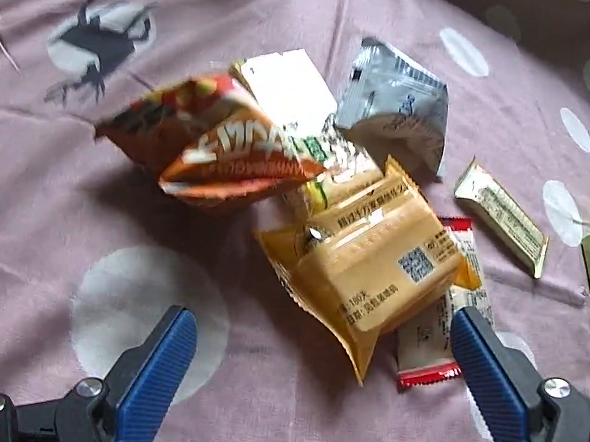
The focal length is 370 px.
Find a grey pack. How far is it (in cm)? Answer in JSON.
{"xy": [399, 107], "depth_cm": 20.9}
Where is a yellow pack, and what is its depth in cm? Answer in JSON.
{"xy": [375, 265], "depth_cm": 16.0}
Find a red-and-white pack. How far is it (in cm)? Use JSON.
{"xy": [429, 351], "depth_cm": 18.1}
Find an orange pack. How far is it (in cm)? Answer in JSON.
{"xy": [210, 143], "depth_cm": 13.0}
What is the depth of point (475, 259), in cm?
21.6
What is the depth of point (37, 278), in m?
0.12
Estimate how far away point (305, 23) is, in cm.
26.5
